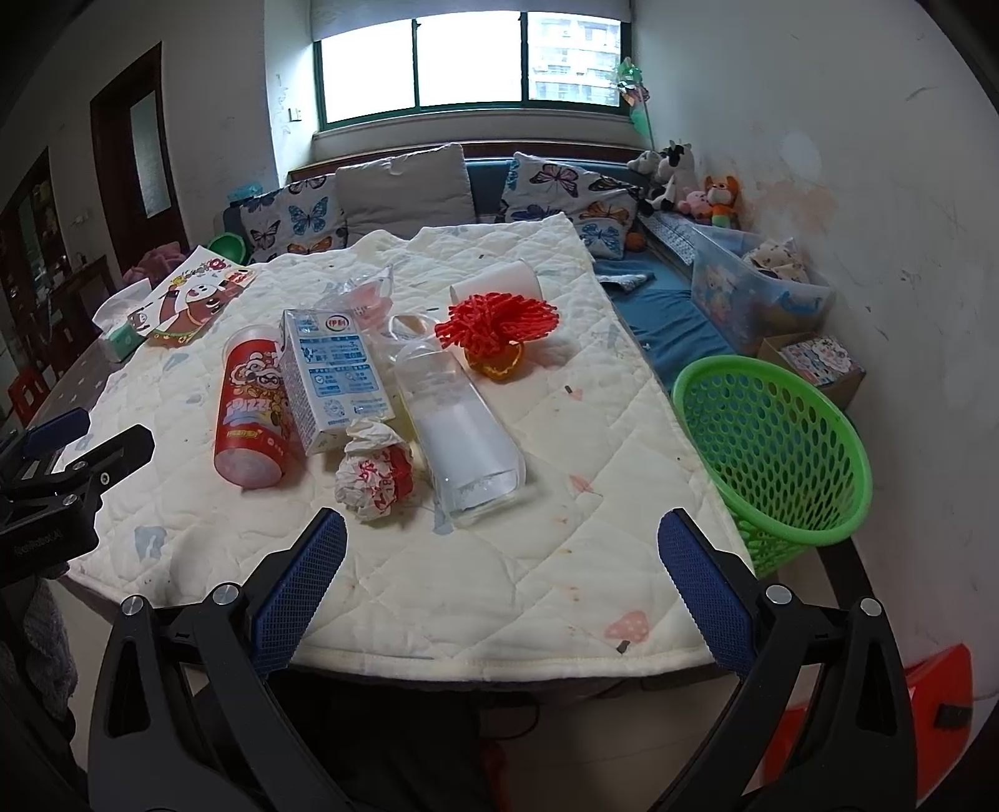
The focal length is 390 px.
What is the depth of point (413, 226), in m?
1.52
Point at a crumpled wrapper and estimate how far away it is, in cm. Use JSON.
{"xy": [372, 475], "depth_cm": 21.3}
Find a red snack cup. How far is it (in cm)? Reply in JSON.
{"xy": [253, 406], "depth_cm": 24.0}
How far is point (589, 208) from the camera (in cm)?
147.6
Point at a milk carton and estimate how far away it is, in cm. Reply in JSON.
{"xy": [334, 375], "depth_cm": 25.9}
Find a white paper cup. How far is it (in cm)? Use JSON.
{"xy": [500, 282], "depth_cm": 38.0}
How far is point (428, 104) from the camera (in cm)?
191.2
